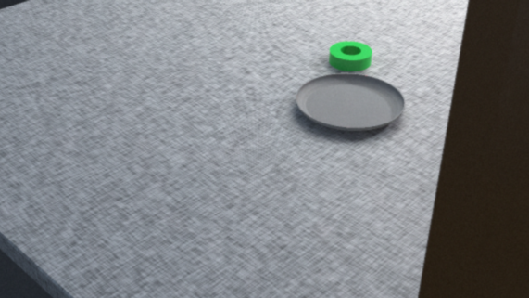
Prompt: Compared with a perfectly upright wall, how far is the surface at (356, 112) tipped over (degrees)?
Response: 90 deg

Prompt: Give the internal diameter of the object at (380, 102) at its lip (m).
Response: 0.15 meters

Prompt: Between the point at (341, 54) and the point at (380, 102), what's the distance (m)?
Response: 0.13 meters

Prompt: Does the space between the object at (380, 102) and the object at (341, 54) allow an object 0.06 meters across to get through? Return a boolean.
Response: false

